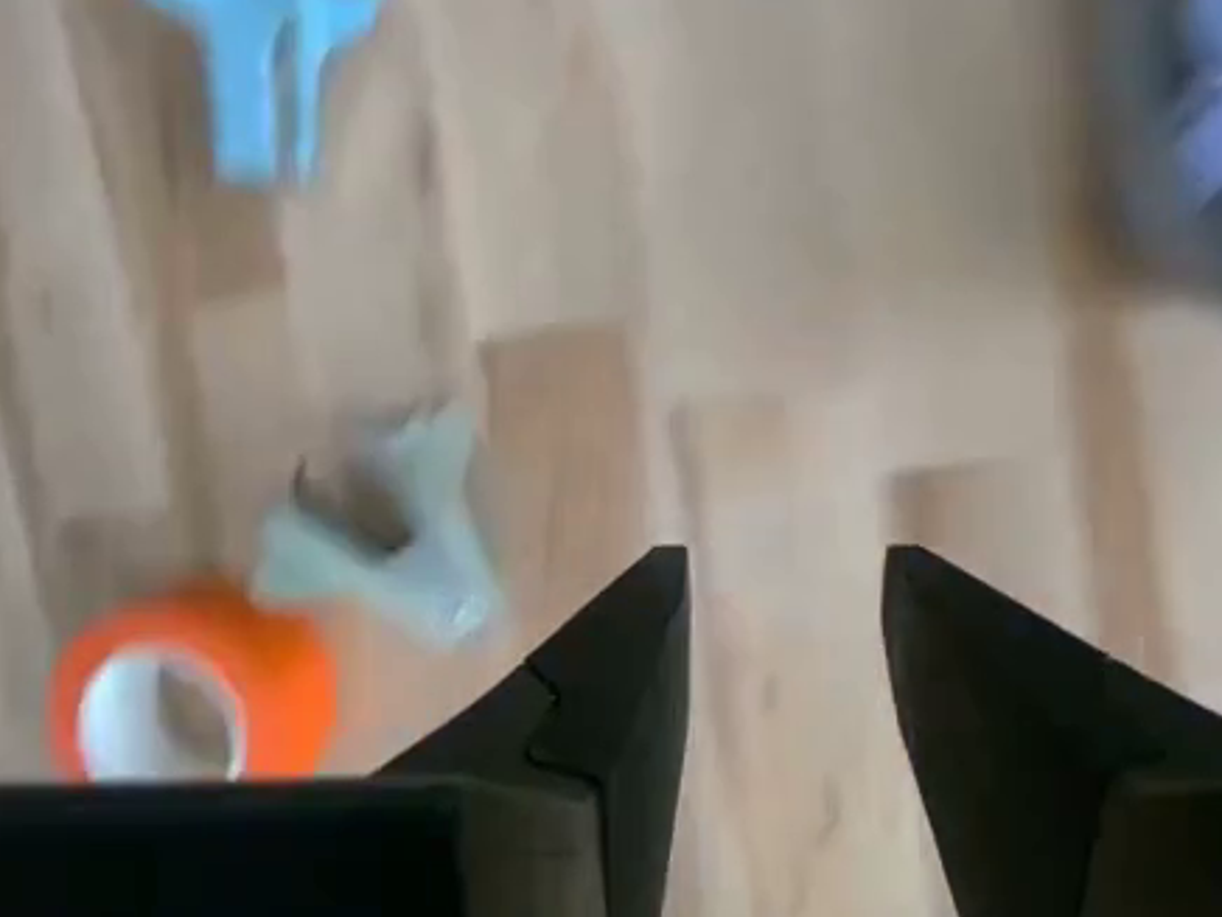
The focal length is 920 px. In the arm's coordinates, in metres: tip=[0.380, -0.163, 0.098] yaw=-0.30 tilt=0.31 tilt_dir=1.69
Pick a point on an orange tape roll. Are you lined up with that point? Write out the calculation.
Orange tape roll: pixel (242, 651)
Spot straight below the gripper: (817, 474)
Error right in the picture ≈ -0.133 m
Error up in the picture ≈ -0.042 m
Picture right, in the arm's axes = (cos(yaw), sin(yaw)) = (cos(-0.30), sin(-0.30)) = (0.955, -0.296)
Picture up, in the arm's axes = (-sin(yaw), cos(yaw)) = (0.296, 0.955)
Move = error right × picture right + error up × picture up = -0.133 × (0.955, -0.296) + (-0.042) × (0.296, 0.955) = (-0.139, -0.001) m
Target = tip + move = (0.380, -0.163) + (-0.139, -0.001) = (0.241, -0.164) m
Length of the move = √((-0.139)² + (-0.001)²) = 0.139 m
Lined up (within 0.02 m)? 0.139 ≥ 0.02, so no
